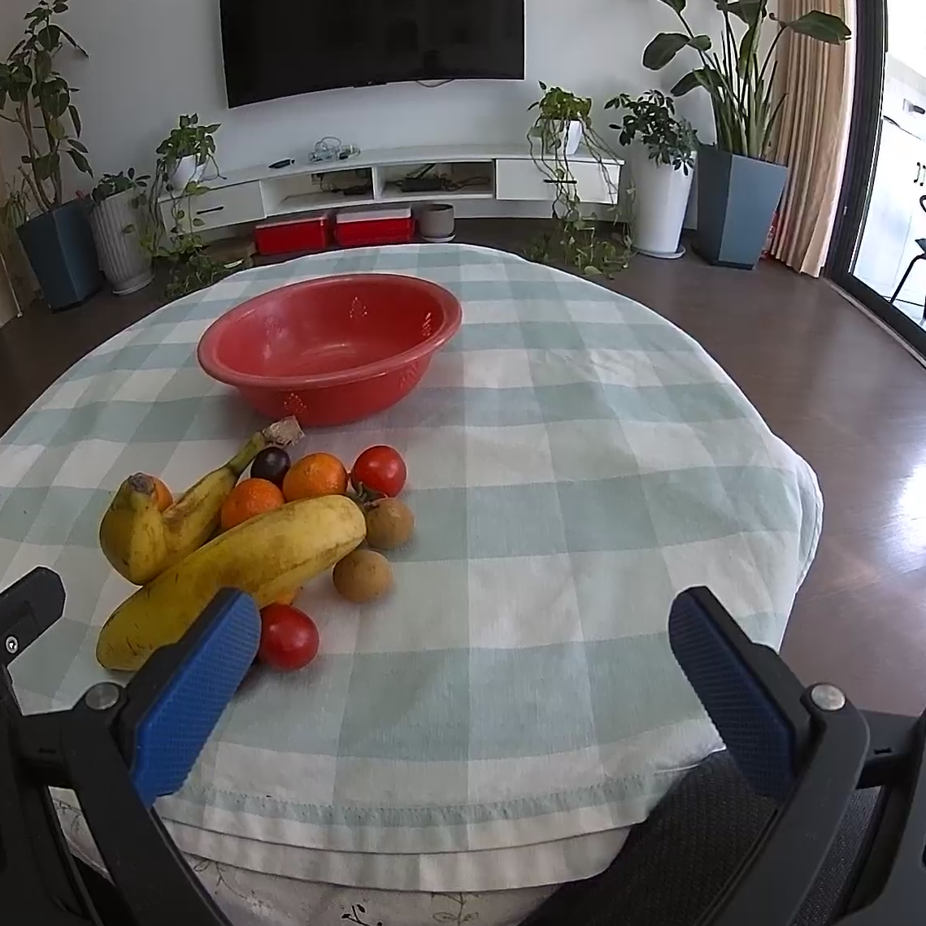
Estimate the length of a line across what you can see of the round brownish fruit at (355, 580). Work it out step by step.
Actual size ~ 2.6 cm
Endpoints: (338, 592), (387, 561)
Apparent size = sqrt((387 - 338)**2 + (592 - 561)**2) = 58 px
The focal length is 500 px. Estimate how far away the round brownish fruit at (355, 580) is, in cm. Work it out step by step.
Distance from the camera = focal length * actual size / apparent size = 500 * 2.6 / 58 = 22.4 cm
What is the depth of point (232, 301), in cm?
50.4
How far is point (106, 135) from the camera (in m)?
1.58
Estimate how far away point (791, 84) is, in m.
1.48
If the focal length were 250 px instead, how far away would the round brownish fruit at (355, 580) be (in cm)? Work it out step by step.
Distance from the camera = focal length * actual size / apparent size = 250 * 2.6 / 58 = 11.2 cm
